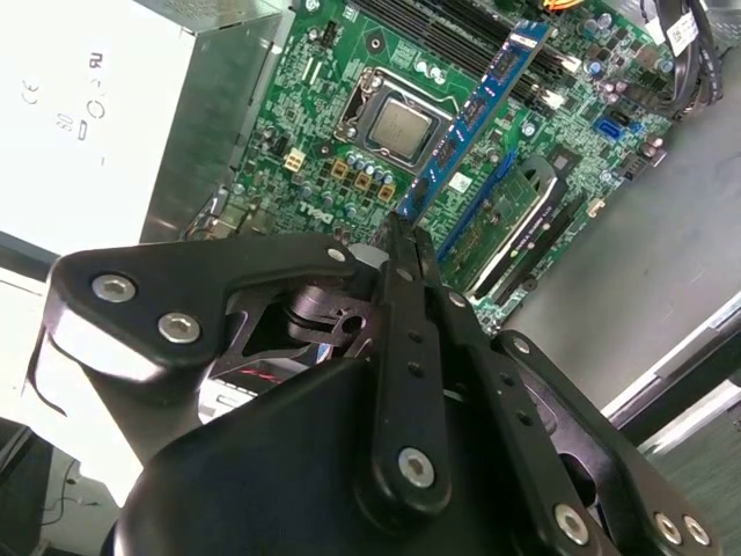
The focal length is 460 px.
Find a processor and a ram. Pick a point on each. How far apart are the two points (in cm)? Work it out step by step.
Processor: at (405, 122), depth ≈ 30.0 cm
Ram: at (469, 116), depth ≈ 17.5 cm
Gap across the image ≈ 4.2 cm
Depth gap = 30.0 − 17.5 = 12.5 cm
Total distance = √(gap across the image² + depth gap²) = √(4.2² + 12.5²) = 13.2 cm
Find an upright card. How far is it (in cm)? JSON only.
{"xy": [515, 221], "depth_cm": 26.4}
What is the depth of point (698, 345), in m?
0.201
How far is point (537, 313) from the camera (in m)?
0.356
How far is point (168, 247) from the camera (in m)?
0.089
